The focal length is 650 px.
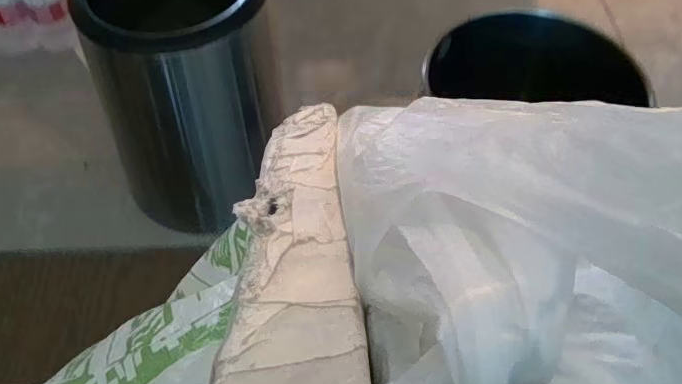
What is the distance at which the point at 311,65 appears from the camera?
3.337 feet

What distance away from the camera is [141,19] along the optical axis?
0.718 metres

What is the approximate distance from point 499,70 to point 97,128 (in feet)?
1.912

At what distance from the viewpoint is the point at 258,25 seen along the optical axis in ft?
2.111

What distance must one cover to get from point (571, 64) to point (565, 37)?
28 mm

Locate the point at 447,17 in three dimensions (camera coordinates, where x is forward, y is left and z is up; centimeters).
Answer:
(108.7, -17.4, 29.1)

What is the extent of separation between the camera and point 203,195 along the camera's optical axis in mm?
772

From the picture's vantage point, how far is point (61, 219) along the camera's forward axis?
33.20 inches

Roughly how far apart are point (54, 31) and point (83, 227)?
35.6 cm

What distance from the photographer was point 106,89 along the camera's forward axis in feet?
2.119

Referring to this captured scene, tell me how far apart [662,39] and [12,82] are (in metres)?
1.040

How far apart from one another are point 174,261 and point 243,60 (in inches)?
11.72

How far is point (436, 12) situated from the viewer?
43.10 inches

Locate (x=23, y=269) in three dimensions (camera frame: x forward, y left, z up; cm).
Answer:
(80.2, 40.9, -10.0)

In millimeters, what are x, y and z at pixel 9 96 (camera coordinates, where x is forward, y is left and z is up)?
(961, 518, 148)

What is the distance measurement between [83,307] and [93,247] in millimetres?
83

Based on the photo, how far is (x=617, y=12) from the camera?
3.632 ft

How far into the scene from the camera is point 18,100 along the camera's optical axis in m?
0.956
